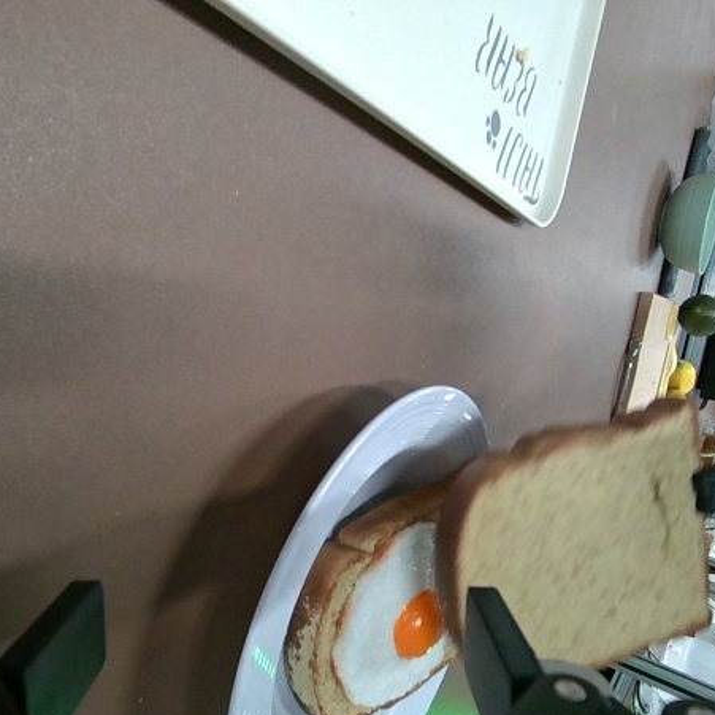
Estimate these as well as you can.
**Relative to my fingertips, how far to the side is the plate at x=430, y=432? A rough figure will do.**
Right 6 centimetres

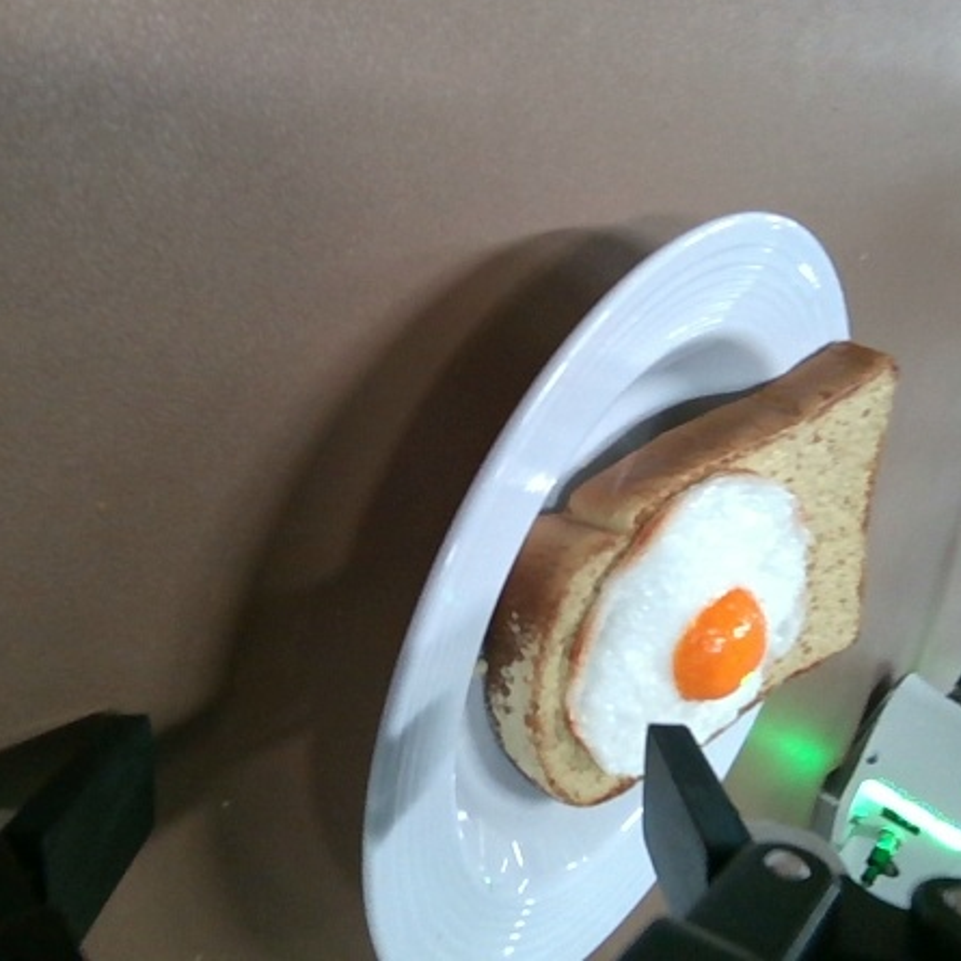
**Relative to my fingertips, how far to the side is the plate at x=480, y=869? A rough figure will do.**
Right 2 centimetres

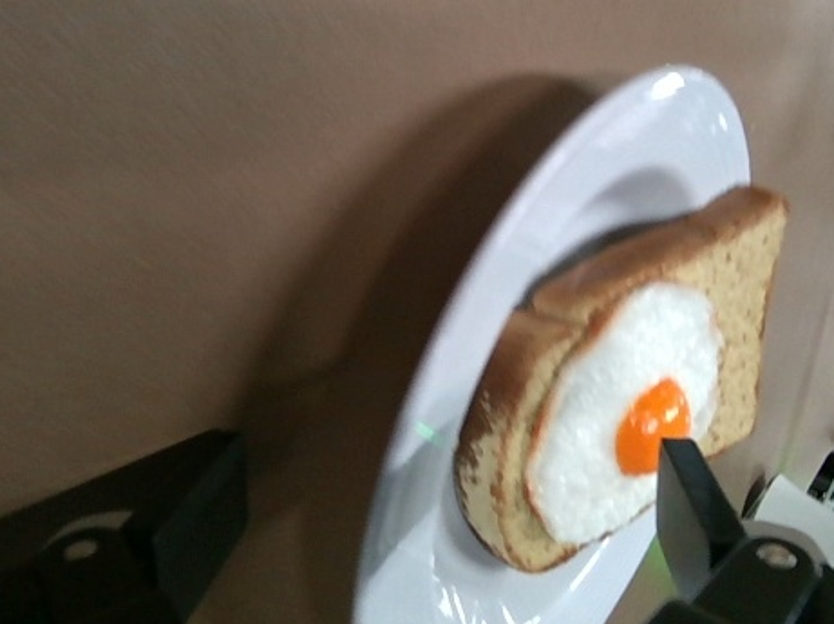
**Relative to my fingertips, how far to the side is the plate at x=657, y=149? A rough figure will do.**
Right 6 centimetres

